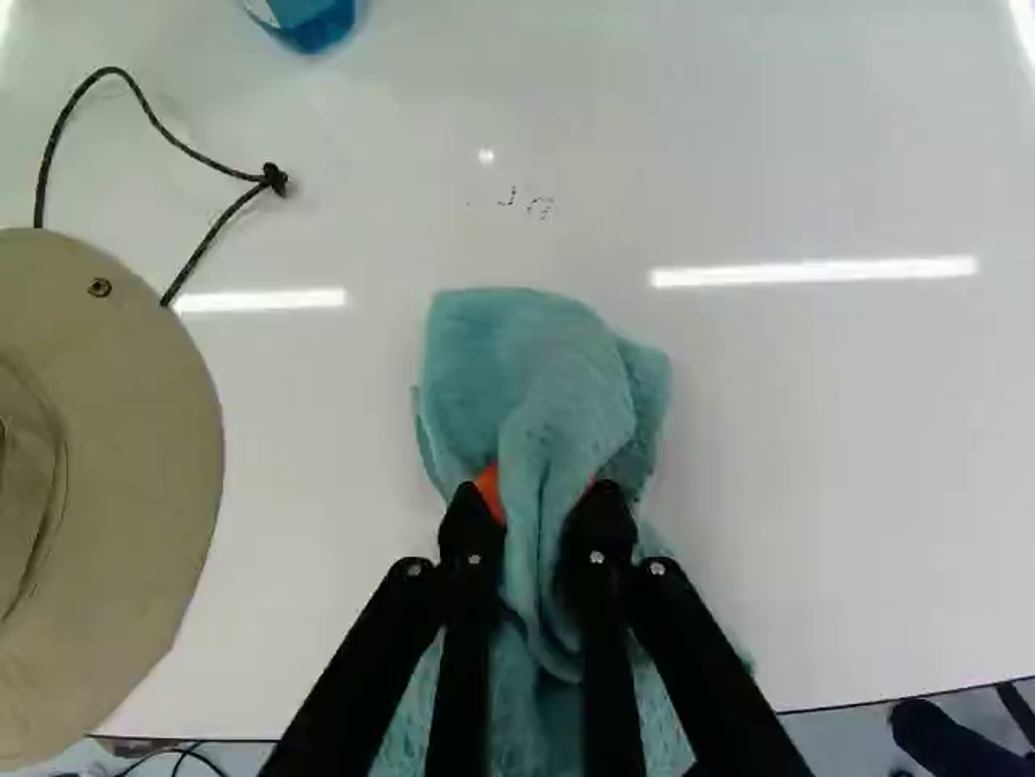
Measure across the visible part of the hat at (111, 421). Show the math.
Physical span: about 27.4 cm
Edge pixels: (111, 258), (111, 713)
Apparent span = 713 - 258 = 455 px
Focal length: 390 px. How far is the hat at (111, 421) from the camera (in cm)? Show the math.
Distance from the camera = focal length * physical span / apparent span = 390 * 27.4 / 455 = 23.5 cm
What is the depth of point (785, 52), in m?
0.252
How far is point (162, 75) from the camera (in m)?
0.260
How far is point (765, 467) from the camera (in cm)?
21.8
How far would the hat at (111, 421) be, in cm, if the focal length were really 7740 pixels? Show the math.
Distance from the camera = focal length * physical span / apparent span = 7740 * 27.4 / 455 = 466.1 cm
